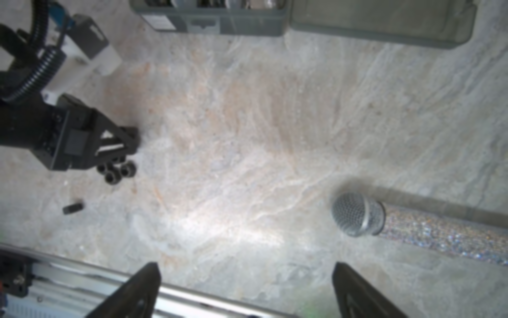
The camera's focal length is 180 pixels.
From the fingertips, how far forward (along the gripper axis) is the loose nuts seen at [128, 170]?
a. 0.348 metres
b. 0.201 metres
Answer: b
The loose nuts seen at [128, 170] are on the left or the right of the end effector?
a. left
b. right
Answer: a
